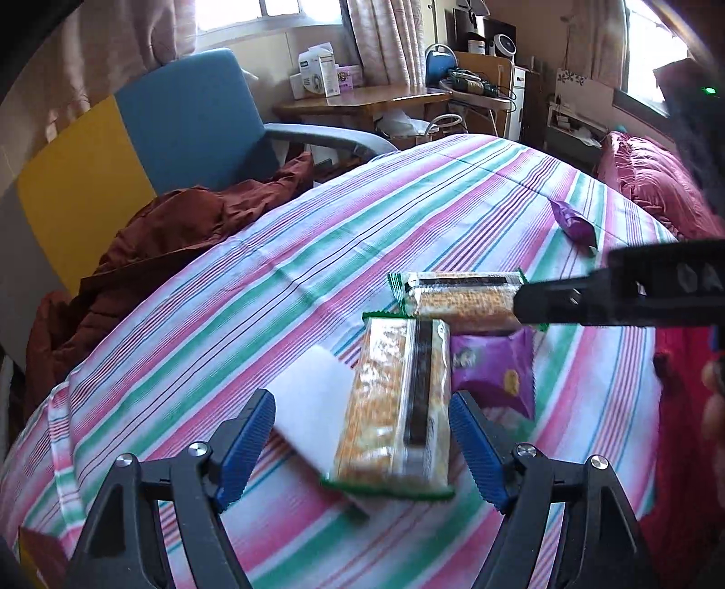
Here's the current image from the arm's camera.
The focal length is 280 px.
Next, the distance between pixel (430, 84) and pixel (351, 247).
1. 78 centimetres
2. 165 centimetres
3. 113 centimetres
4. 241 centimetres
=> 2.
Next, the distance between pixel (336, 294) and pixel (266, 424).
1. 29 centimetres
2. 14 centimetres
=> 2.
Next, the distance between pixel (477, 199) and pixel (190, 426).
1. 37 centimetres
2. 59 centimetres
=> 1.
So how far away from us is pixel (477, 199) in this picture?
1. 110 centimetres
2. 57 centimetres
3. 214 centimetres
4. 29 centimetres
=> 4.
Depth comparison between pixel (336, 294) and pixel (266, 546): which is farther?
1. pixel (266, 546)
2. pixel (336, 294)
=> 2.
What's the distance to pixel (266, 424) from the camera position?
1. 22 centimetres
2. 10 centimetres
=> 2.
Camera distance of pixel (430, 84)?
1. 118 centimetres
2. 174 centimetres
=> 1.
